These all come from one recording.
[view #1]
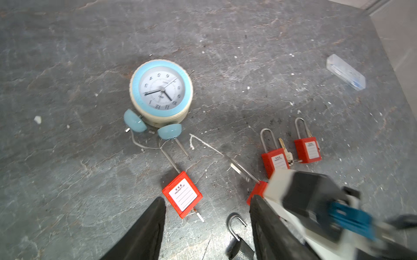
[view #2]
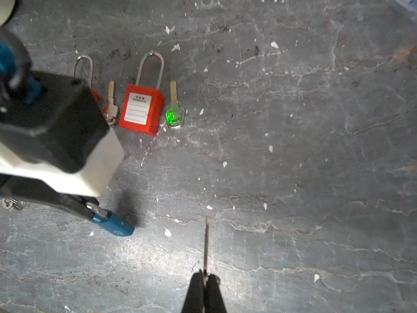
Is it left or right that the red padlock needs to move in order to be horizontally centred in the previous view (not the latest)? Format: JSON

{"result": "left"}

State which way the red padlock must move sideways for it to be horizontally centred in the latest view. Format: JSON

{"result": "right"}

